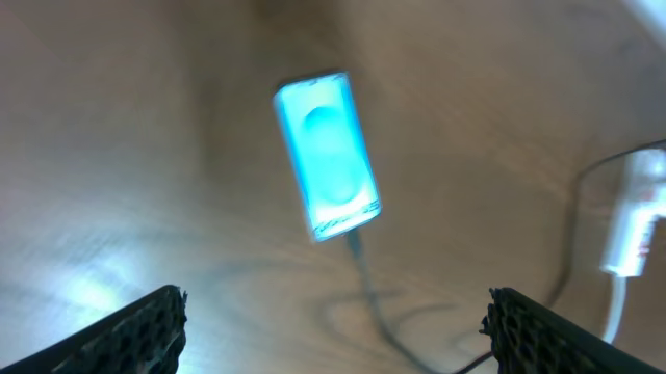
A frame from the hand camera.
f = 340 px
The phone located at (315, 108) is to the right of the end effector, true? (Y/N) N.
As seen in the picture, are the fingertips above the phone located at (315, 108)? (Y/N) N.
